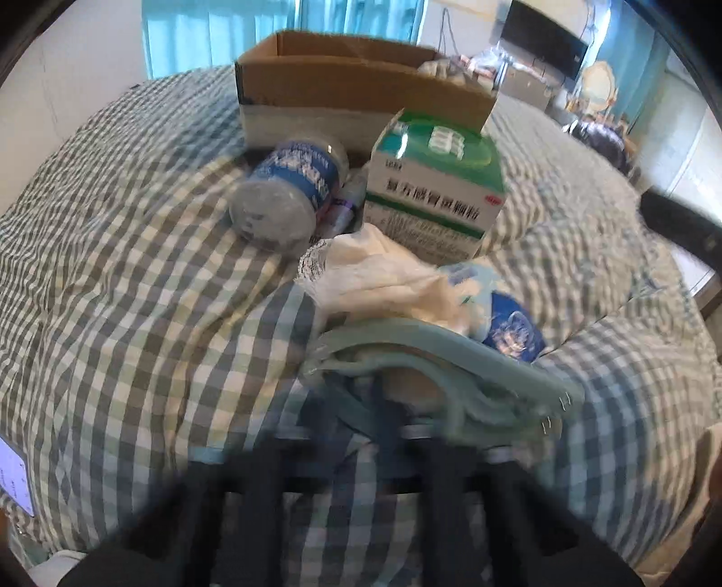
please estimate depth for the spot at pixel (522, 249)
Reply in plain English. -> The photo places the spot at pixel (522, 249) at a depth of 21.1 cm.
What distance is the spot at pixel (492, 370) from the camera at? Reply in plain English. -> The scene depth at the spot at pixel (492, 370) is 10.3 cm.
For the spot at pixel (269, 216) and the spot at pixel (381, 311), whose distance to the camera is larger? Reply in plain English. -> Given the spot at pixel (269, 216) and the spot at pixel (381, 311), the farther one from the lens is the spot at pixel (269, 216).
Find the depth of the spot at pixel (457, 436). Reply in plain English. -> The spot at pixel (457, 436) sits 10.6 cm from the camera.
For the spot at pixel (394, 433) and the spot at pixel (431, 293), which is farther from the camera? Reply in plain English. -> In terms of distance to the camera, between the spot at pixel (394, 433) and the spot at pixel (431, 293) the larger belongs to the spot at pixel (431, 293).
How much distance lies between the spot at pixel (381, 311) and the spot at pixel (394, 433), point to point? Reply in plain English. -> Between the spot at pixel (381, 311) and the spot at pixel (394, 433), the distance is 5.3 cm.
